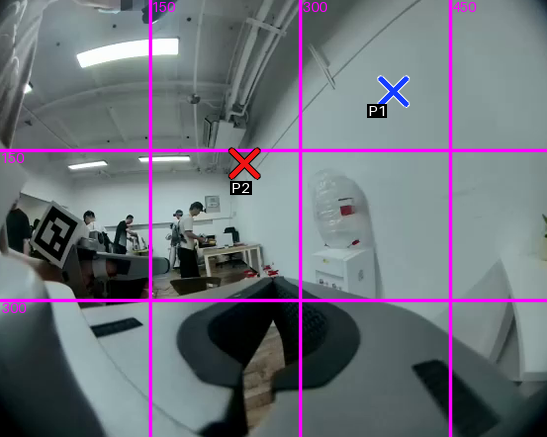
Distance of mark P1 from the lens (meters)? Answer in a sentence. Mark P1 sits about 0.52 m away.
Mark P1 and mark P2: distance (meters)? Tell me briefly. Approximately 3.12 m.
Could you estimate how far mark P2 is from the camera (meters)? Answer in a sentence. It's 3.27 m away.
